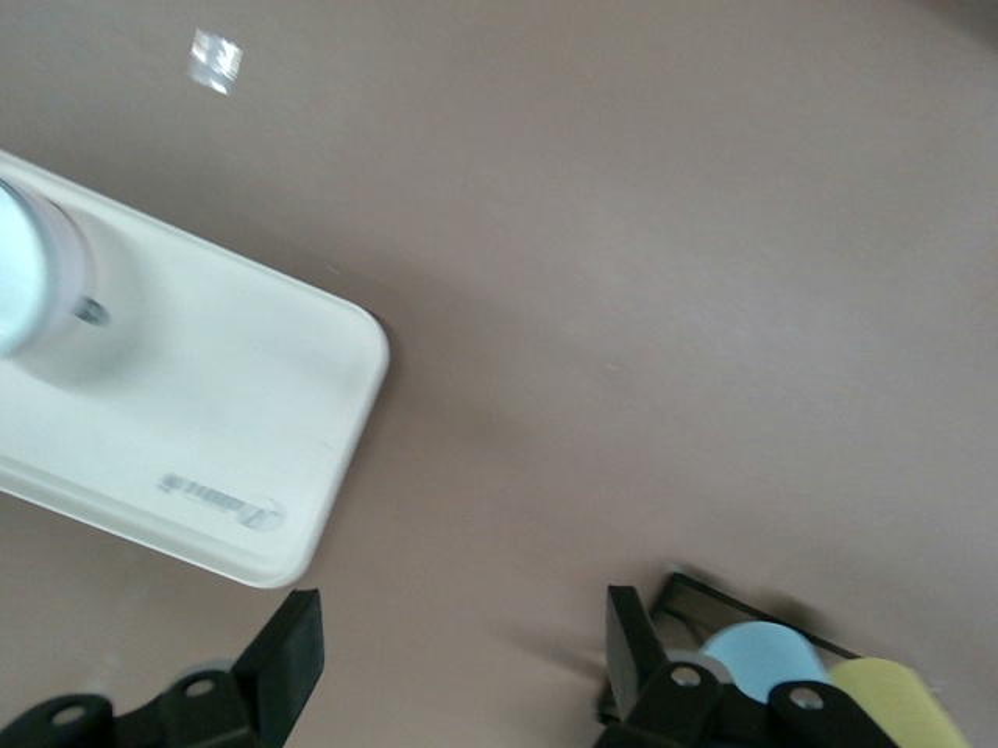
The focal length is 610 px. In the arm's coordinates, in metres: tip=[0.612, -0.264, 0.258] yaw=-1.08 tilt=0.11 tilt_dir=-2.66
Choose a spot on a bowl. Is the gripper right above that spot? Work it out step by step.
Bowl: pixel (24, 279)
Spot straight below the gripper: (489, 395)
Offset right in the image ≈ -0.268 m
Offset up in the image ≈ 0.086 m
Image right, in the arm's axes = (cos(yaw), sin(yaw)) = (cos(-1.08), sin(-1.08)) = (0.471, -0.882)
Image up, in the arm's axes = (-sin(yaw), cos(yaw)) = (0.882, 0.471)
Move = offset right × image right + offset up × image up = -0.268 × (0.471, -0.882) + 0.086 × (0.882, 0.471) = (-0.050, 0.277) m
Goal = tip + move = (0.612, -0.264) + (-0.050, 0.277) = (0.562, 0.013) m
Distance to move = √((-0.050)² + 0.277²) = 0.281 m
Lined up (within 0.02 m)? 0.281 ≥ 0.02, so no
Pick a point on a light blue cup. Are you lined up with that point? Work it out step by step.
Light blue cup: pixel (772, 655)
Spot straight below the gripper: (489, 395)
Offset right in the image ≈ 0.168 m
Offset up in the image ≈ -0.141 m
Image right, in the arm's axes = (cos(yaw), sin(yaw)) = (cos(-1.08), sin(-1.08)) = (0.471, -0.882)
Image up, in the arm's axes = (-sin(yaw), cos(yaw)) = (0.882, 0.471)
Move = offset right × image right + offset up × image up = 0.168 × (0.471, -0.882) + (-0.141) × (0.882, 0.471) = (-0.045, -0.215) m
Goal = tip + move = (0.612, -0.264) + (-0.045, -0.215) = (0.567, -0.479) m
Distance to move = √((-0.045)² + (-0.215)²) = 0.220 m
Lined up (within 0.02 m)? 0.220 ≥ 0.02, so no
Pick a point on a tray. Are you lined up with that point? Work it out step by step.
Tray: pixel (186, 423)
Spot straight below the gripper: (489, 395)
Offset right in the image ≈ -0.212 m
Offset up in the image ≈ -0.016 m
Image right, in the arm's axes = (cos(yaw), sin(yaw)) = (cos(-1.08), sin(-1.08)) = (0.471, -0.882)
Image up, in the arm's axes = (-sin(yaw), cos(yaw)) = (0.882, 0.471)
Move = offset right × image right + offset up × image up = -0.212 × (0.471, -0.882) + (-0.016) × (0.882, 0.471) = (-0.114, 0.179) m
Goal = tip + move = (0.612, -0.264) + (-0.114, 0.179) = (0.498, -0.085) m
Distance to move = √((-0.114)² + 0.179²) = 0.212 m
Lined up (within 0.02 m)? 0.212 ≥ 0.02, so no
